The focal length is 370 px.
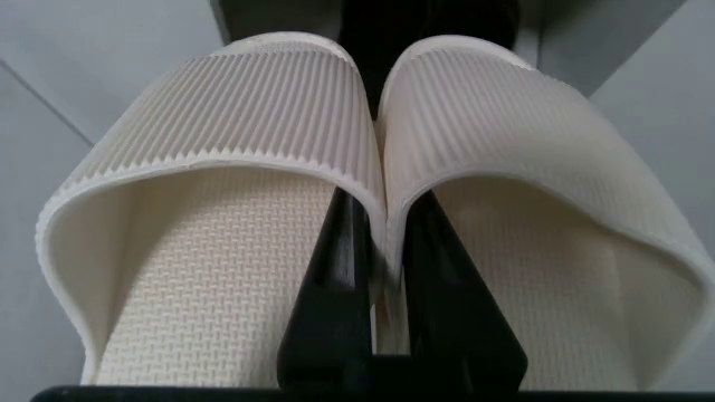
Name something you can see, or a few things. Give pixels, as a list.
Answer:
- white slippers (235, 145)

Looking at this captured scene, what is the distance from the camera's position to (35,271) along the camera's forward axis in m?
0.62
